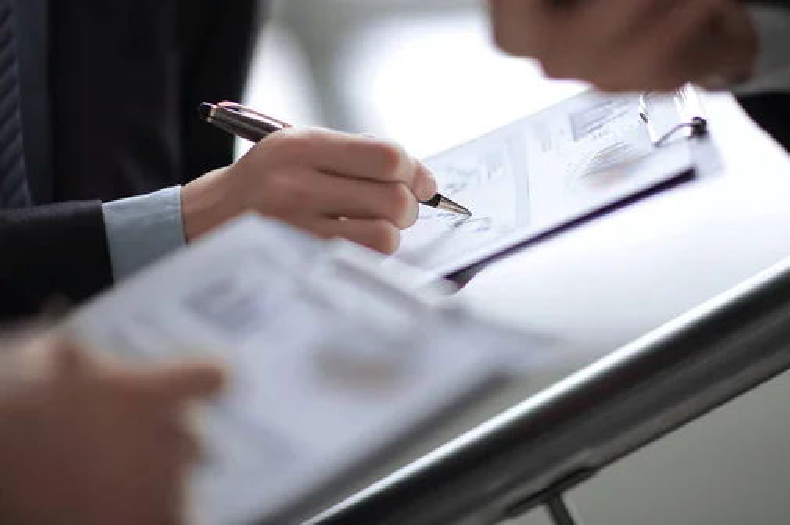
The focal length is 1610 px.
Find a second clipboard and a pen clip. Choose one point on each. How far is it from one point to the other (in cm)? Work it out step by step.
Second clipboard: at (557, 174), depth ≈ 79.3 cm
Pen clip: at (252, 113), depth ≈ 87.9 cm
Offset across the image ≈ 16.5 cm
Depth offset = 87.9 - 79.3 = 8.6 cm
Straight-line distance = √(offset across the image² + depth offset²) = √(16.5² + 8.6²) = 18.6 cm
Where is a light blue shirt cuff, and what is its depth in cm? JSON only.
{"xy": [143, 230], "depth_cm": 83.1}
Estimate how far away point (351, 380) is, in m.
0.552
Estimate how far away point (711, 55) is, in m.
0.650
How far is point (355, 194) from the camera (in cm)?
78.8
